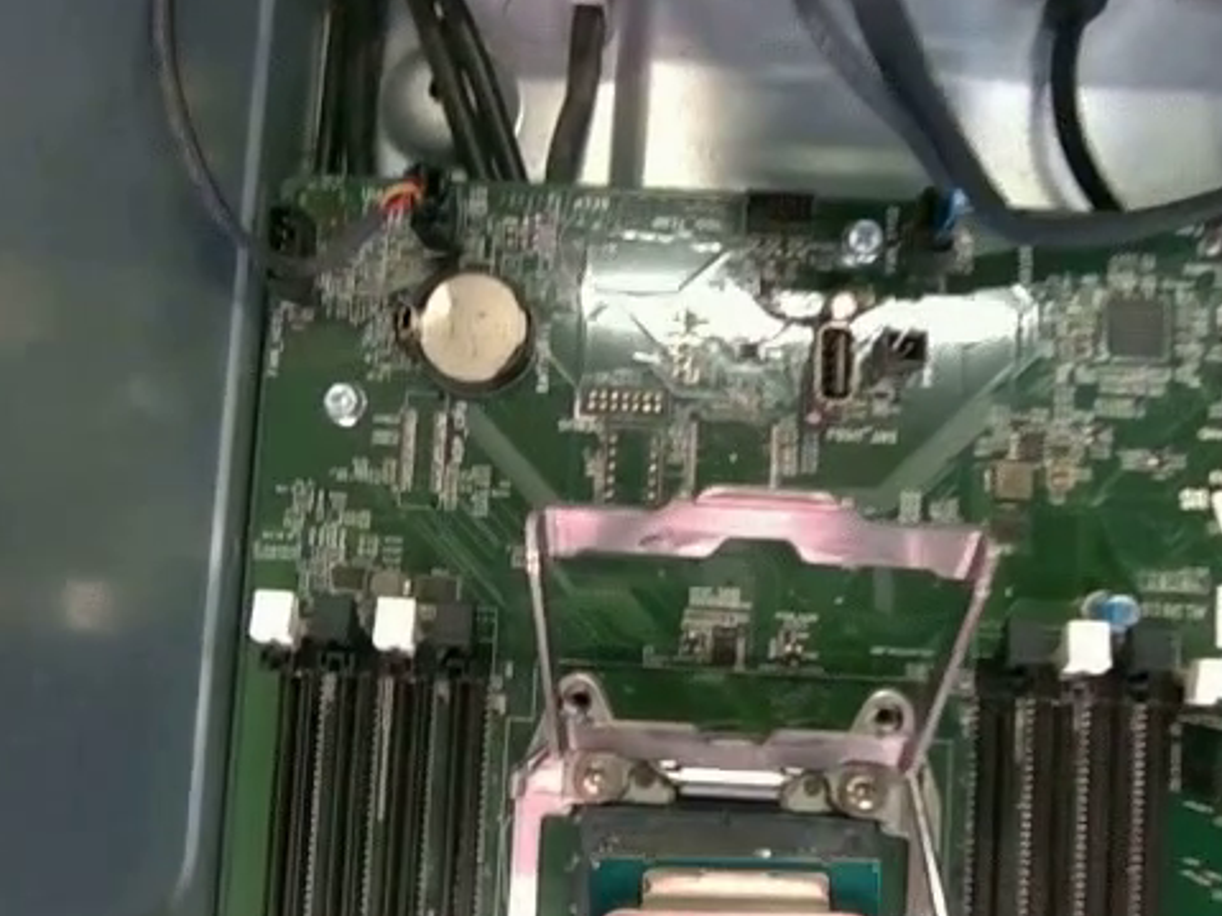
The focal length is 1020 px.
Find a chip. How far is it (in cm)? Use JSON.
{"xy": [1133, 322], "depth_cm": 18.7}
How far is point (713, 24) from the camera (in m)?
0.21
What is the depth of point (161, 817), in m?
0.17
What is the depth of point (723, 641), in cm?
18.3
